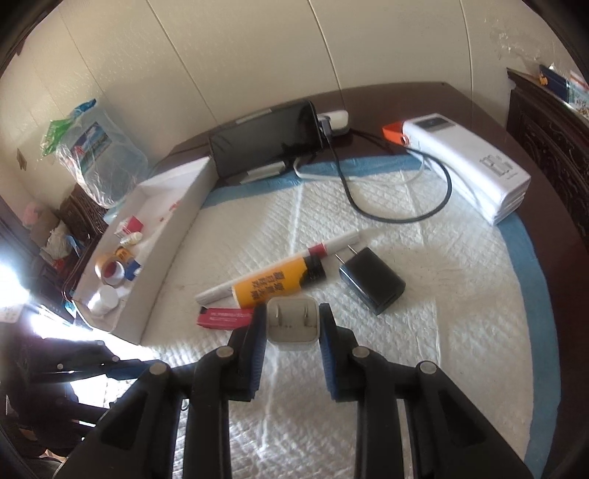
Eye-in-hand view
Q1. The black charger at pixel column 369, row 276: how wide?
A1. roughly 3.0 cm

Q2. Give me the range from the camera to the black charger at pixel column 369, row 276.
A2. roughly 14.9 cm

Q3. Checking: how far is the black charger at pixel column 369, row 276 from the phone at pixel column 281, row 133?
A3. roughly 21.7 cm

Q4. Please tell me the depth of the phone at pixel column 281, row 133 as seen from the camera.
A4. roughly 26.9 cm

